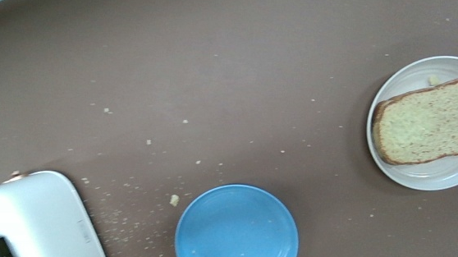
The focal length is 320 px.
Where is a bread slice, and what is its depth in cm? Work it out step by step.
Location: (414, 124)
Edge pixels: (411, 92), (428, 161)
Apparent size = √((428 − 411)² + (161 − 92)²) = 71 px
Actual size ≈ 10.8 cm
Distance from the camera = focal length × actual size ÷ apparent size = 320 × 10.8 ÷ 71 = 48.7 cm
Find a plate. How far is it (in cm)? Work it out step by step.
Location: (236, 233)
Edge pixels: (175, 242), (298, 242)
Apparent size = 298 − 175 = 123 px
Actual size ≈ 20.0 cm
Distance from the camera = focal length × actual size ÷ apparent size = 320 × 20.0 ÷ 123 = 52.0 cm
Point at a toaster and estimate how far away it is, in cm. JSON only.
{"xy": [26, 225], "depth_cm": 39.6}
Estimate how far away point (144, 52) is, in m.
0.505
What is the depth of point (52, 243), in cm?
42.2
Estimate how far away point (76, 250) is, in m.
0.470
